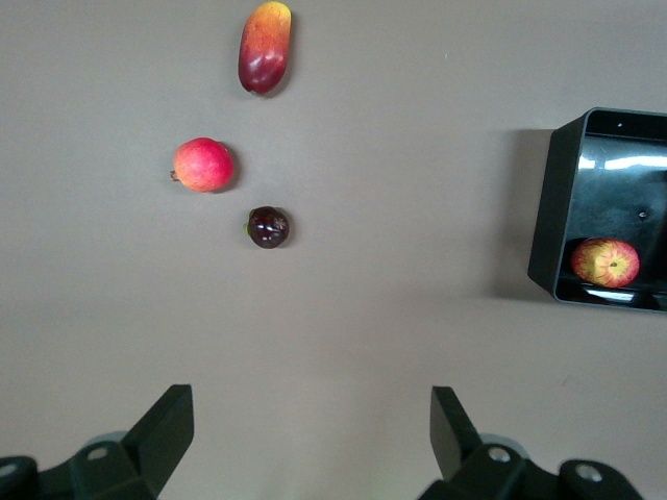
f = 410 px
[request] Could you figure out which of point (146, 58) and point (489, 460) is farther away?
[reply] point (146, 58)
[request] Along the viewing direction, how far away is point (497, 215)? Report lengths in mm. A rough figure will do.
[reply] about 601 mm
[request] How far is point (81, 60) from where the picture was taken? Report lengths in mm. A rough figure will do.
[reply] about 593 mm
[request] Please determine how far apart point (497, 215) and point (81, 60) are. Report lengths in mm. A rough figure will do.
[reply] about 659 mm
